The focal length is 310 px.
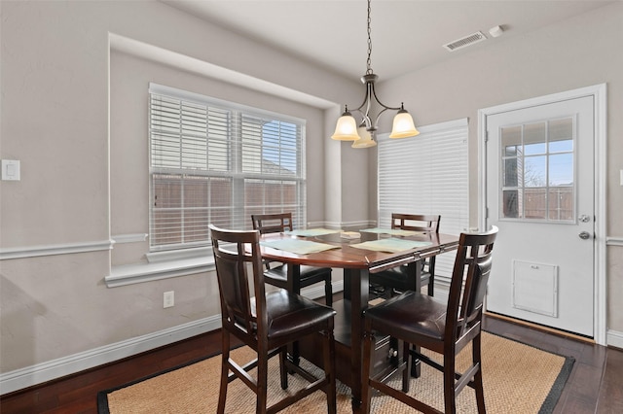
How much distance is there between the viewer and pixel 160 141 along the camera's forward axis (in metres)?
2.78

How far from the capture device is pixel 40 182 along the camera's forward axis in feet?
6.56

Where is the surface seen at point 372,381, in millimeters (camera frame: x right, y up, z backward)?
(312, -895, -1579)

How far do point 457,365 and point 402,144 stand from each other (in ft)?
8.62

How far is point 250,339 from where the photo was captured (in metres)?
1.47

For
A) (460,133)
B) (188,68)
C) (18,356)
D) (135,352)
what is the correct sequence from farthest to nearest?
(460,133) → (188,68) → (135,352) → (18,356)

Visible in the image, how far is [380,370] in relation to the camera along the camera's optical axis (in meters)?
1.82

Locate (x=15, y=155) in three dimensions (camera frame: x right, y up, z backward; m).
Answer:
(-1.85, 0.32, -1.92)

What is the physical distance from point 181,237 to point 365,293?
1.95m

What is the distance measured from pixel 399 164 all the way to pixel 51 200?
3.51 metres

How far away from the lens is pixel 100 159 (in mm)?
2225

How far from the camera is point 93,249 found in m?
2.18

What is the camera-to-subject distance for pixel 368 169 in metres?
4.32

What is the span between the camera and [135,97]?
263 centimetres

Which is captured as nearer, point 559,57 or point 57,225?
point 57,225

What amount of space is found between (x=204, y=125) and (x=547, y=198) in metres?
3.32

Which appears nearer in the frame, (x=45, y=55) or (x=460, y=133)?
(x=45, y=55)

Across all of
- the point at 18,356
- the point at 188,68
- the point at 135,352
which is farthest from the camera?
the point at 188,68

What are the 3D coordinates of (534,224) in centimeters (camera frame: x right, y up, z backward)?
(211, -16, -292)

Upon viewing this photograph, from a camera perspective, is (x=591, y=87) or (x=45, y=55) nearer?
(x=45, y=55)

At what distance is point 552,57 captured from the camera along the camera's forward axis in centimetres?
279

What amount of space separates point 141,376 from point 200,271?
2.87 feet

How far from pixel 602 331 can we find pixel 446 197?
1.74 metres
